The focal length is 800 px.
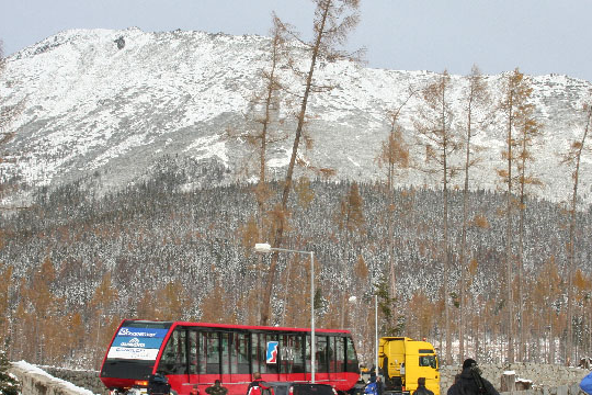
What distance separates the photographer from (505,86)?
40279 mm

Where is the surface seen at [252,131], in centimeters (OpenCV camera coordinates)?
(-160, -244, 2942)

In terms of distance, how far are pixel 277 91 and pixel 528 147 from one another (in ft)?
55.1

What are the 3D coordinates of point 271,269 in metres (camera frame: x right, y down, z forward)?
(-0.85, 2.48, 27.36)

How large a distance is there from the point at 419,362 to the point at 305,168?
46.2 ft

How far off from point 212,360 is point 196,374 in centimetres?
97

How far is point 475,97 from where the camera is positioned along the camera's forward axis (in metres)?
40.3

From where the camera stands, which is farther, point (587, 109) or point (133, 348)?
point (587, 109)

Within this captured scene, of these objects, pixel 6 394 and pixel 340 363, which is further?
pixel 340 363

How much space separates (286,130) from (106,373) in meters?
10.8

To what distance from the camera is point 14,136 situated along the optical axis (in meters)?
31.9

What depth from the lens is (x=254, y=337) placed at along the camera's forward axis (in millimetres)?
31649

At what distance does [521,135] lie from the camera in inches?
1563

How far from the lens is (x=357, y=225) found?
163ft

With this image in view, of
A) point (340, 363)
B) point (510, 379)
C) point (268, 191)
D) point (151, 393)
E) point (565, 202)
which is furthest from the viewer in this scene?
point (565, 202)

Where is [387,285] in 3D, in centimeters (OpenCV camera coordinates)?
(694, 670, 6021)

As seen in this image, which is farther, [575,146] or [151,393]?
[575,146]

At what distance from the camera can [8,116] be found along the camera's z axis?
3262cm

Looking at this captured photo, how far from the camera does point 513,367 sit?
1590 inches

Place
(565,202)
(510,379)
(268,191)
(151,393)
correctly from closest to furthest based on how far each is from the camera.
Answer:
(151,393) → (510,379) → (268,191) → (565,202)

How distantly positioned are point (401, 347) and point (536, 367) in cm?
774

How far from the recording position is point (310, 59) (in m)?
27.2

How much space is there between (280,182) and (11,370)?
483 inches
